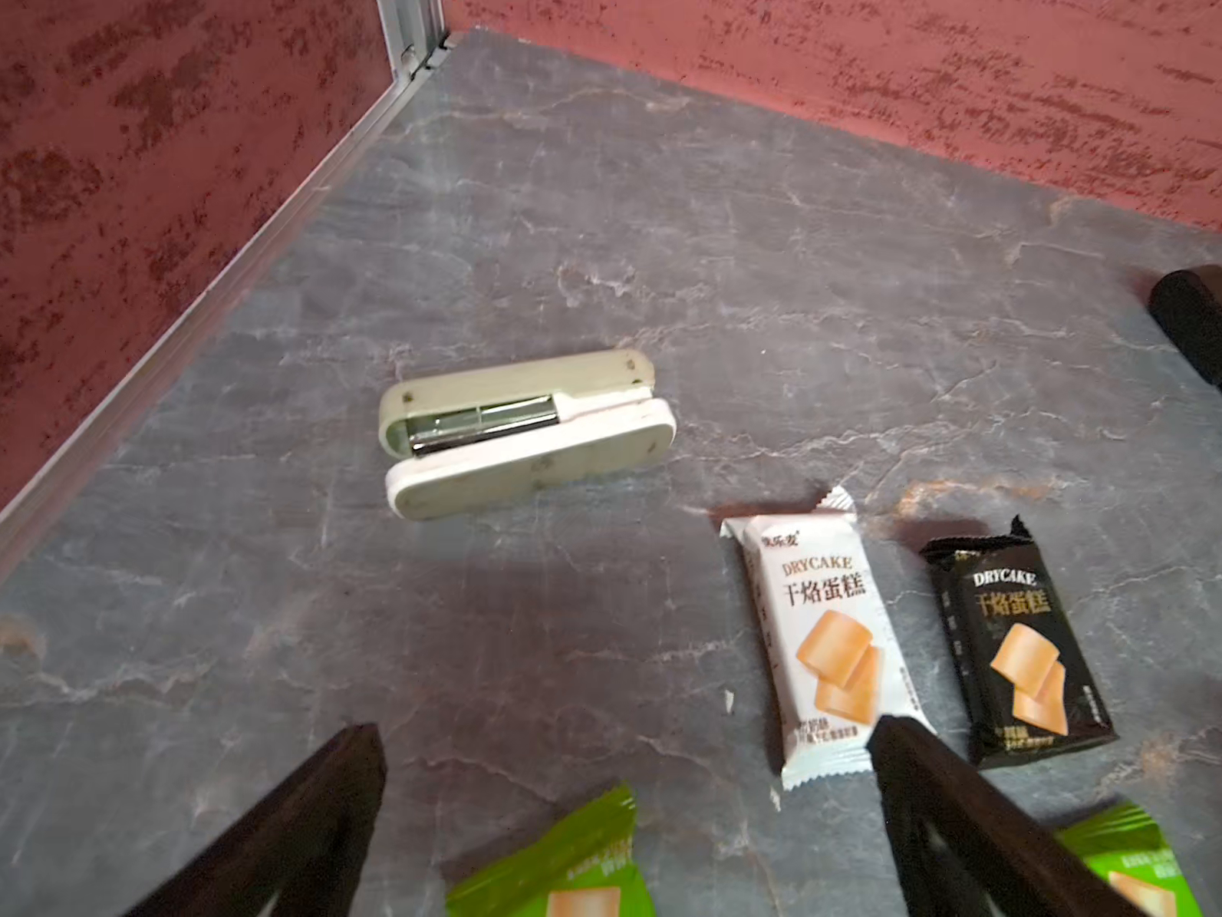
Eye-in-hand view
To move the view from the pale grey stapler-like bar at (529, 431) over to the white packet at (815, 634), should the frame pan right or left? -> Right
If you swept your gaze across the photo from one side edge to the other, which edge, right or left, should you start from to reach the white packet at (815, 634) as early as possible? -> Right
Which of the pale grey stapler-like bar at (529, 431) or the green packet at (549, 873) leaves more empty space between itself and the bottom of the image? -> The pale grey stapler-like bar
